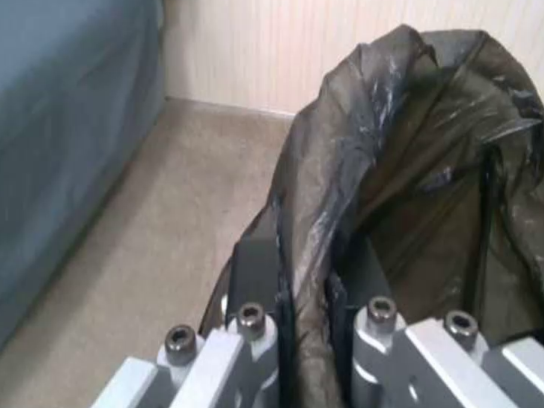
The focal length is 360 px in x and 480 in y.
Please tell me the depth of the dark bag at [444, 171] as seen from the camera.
0.176 m.
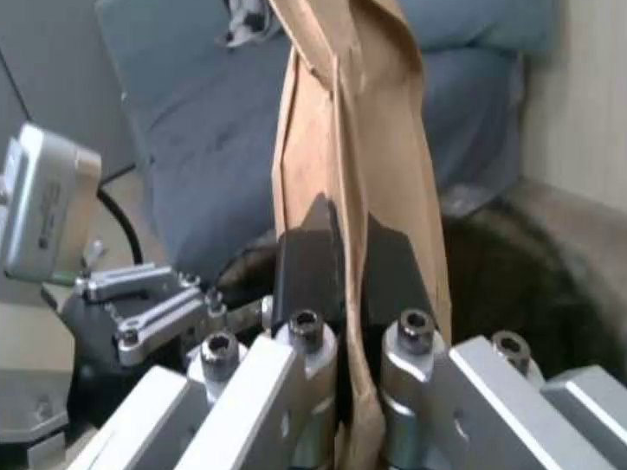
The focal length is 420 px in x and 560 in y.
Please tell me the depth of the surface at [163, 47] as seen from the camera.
1.737 m.
